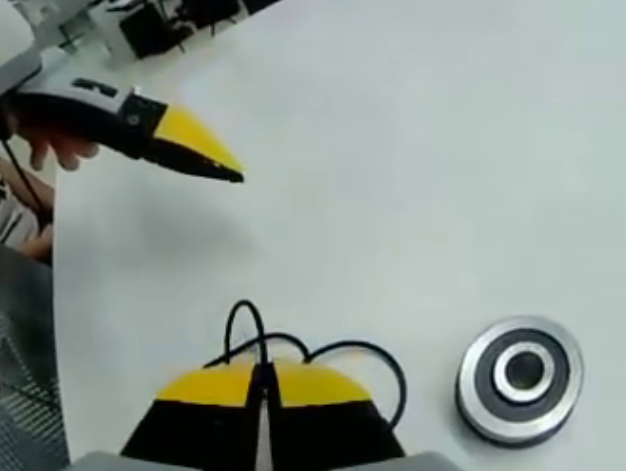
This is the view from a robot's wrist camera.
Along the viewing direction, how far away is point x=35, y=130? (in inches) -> 7 in
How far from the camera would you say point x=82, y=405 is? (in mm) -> 164 mm
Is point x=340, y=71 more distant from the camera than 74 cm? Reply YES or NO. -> NO
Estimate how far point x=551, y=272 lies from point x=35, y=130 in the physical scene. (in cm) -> 27 cm
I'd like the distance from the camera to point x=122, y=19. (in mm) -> 3095 mm
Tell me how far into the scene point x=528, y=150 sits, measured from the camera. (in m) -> 0.19 m
